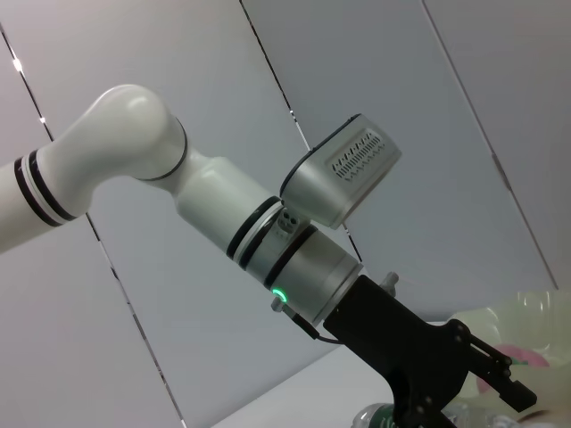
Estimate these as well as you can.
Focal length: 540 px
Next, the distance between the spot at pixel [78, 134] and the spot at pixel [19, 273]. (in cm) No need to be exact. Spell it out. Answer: fifty centimetres
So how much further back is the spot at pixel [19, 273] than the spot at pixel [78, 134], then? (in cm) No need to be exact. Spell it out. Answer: forty-one centimetres
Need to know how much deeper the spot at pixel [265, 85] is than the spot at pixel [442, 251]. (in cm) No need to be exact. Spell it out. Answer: twenty centimetres
